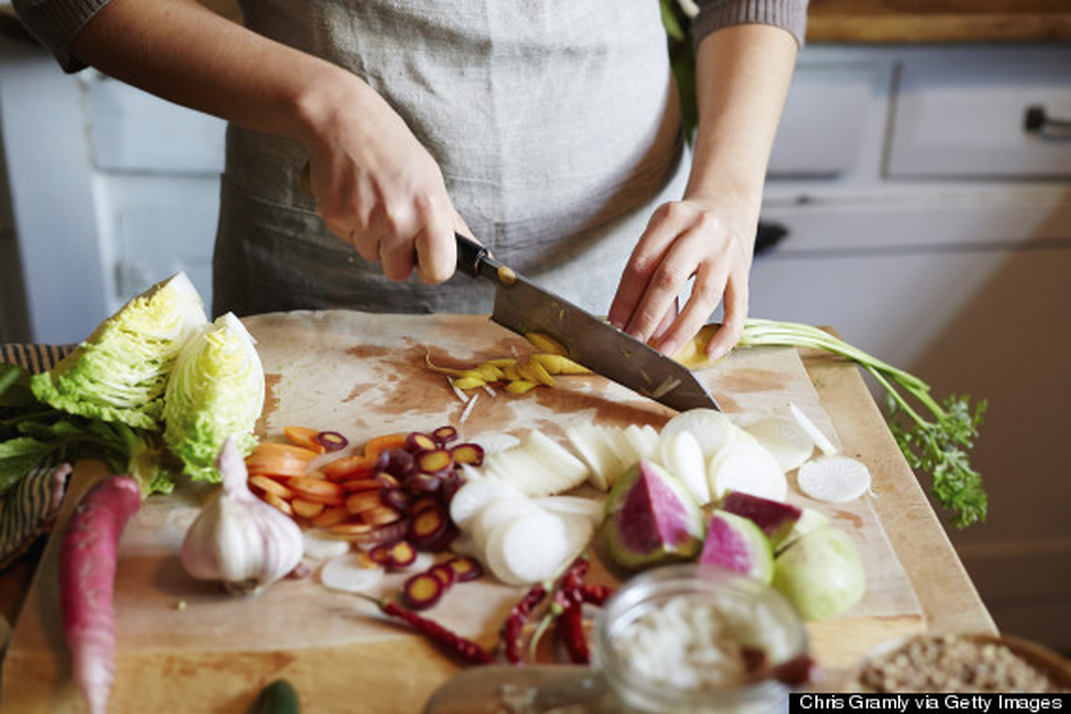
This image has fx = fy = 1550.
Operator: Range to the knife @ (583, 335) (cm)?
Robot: About 109.5 centimeters
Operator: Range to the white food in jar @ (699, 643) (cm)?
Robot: About 78.8 centimeters
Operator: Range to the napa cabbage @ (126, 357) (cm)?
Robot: About 102.8 centimeters
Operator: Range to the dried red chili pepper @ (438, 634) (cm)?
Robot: About 88.6 centimeters
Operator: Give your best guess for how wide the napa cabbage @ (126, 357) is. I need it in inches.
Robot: About 2.8 inches
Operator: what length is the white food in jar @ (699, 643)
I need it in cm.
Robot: About 8.7 centimeters
